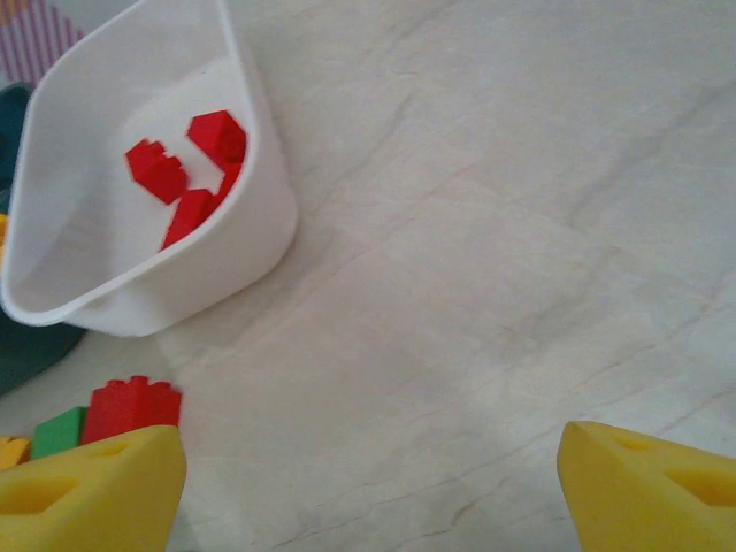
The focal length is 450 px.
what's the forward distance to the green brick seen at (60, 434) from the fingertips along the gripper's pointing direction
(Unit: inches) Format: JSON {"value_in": 4.0}
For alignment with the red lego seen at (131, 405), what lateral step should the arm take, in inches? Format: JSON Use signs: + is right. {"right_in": -4.5}
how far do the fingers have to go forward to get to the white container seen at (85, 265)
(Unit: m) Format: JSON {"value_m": 0.194}
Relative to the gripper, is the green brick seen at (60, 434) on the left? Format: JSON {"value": true}
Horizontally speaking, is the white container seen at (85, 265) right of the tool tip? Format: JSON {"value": false}
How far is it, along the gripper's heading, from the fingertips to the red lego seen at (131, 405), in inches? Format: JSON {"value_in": 3.9}
